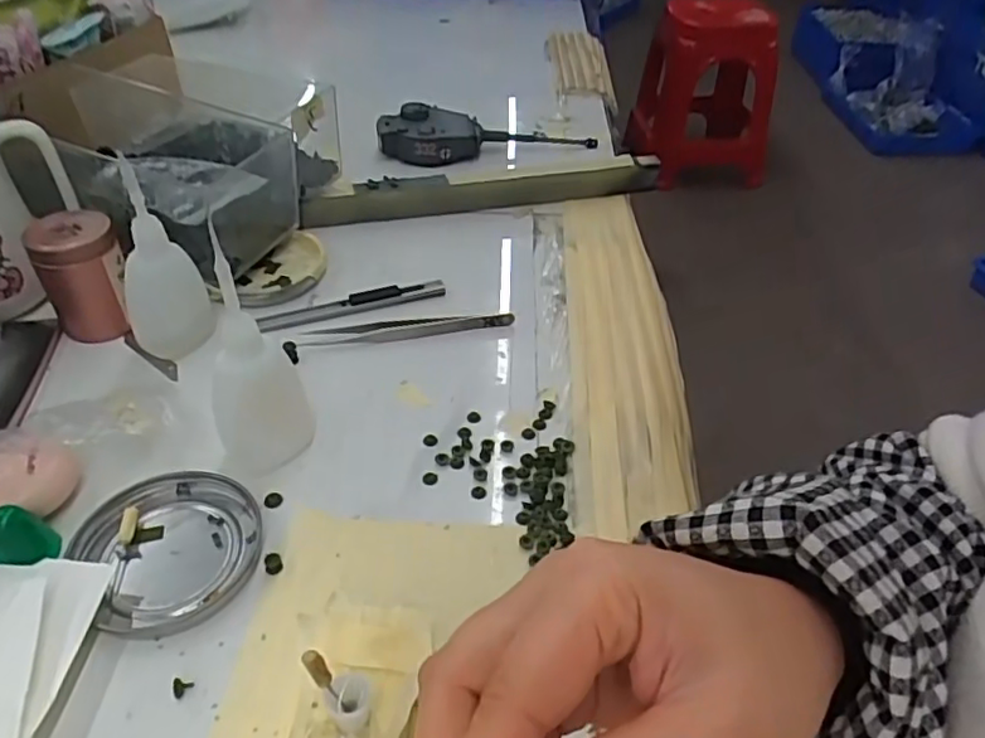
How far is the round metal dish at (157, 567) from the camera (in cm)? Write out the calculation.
Edges: (63, 555), (261, 554)
Real size parallel to the image plane: about 8.7 cm
Size in the image = sqrt((261 - 63)^2 + (555 - 554)^2) = 198 px
Focal length: about 710 px
Distance from the camera = focal length * real size / size in the image = 710 * 8.7 / 198 = 31.2 cm
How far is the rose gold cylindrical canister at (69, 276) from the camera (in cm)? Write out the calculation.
Edges: (58, 211), (107, 341)
Real size parallel to the image plane: about 8.1 cm
Size in the image = sqrt((107 - 58)^2 + (341 - 211)^2) = 139 px
Distance from the camera = focal length * real size / size in the image = 710 * 8.1 / 139 = 41.4 cm
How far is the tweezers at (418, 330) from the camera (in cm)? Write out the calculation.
Edges: (300, 339), (514, 322)
Real size parallel to the image plane: about 13.0 cm
Size in the image = sqrt((514 - 300)^2 + (339 - 322)^2) = 215 px
Distance from the camera = focal length * real size / size in the image = 710 * 13.0 / 215 = 42.9 cm
